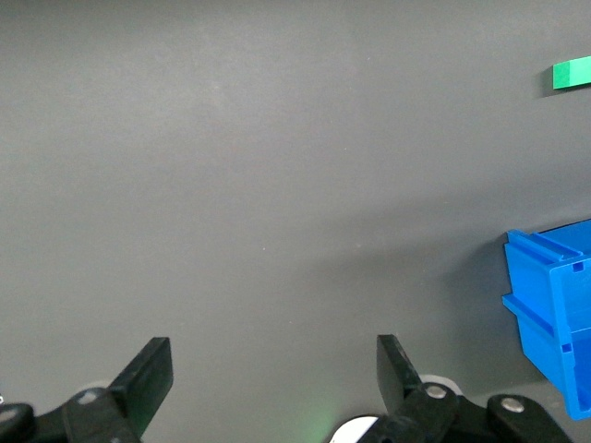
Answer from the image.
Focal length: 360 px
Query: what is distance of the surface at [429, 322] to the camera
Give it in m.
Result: Around 0.627 m.
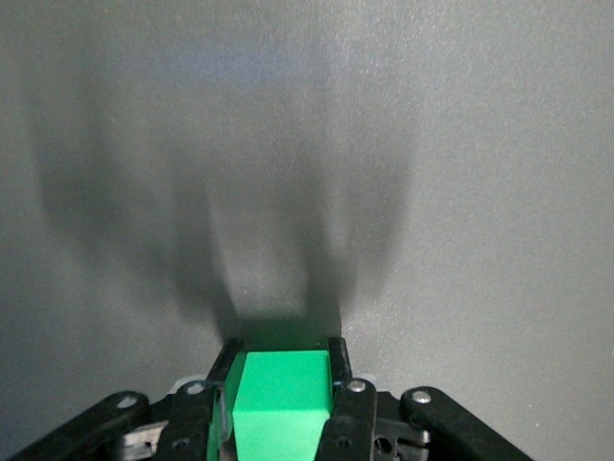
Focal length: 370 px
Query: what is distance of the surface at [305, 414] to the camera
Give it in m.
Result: Around 0.122 m.
